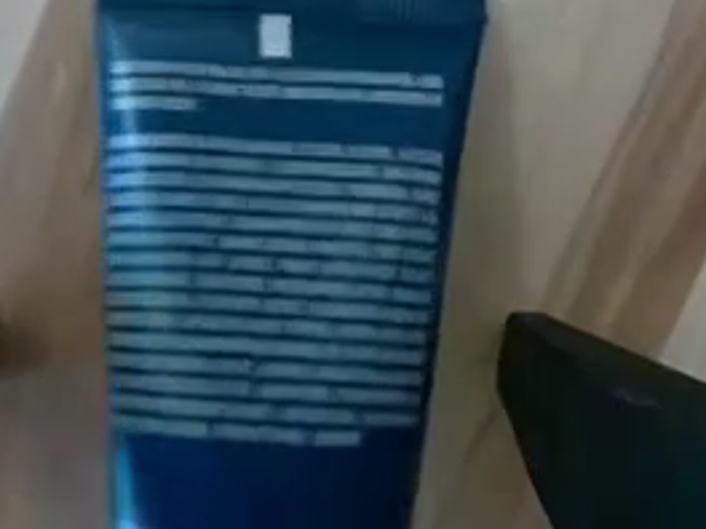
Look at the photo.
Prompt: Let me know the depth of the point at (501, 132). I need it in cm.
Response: 11.1

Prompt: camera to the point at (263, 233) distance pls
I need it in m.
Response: 0.093

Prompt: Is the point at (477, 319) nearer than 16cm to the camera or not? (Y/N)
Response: Y

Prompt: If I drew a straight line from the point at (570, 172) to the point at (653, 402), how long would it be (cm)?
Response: 3.6

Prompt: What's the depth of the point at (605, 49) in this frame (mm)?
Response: 112

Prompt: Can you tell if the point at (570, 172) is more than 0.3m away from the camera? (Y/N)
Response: N

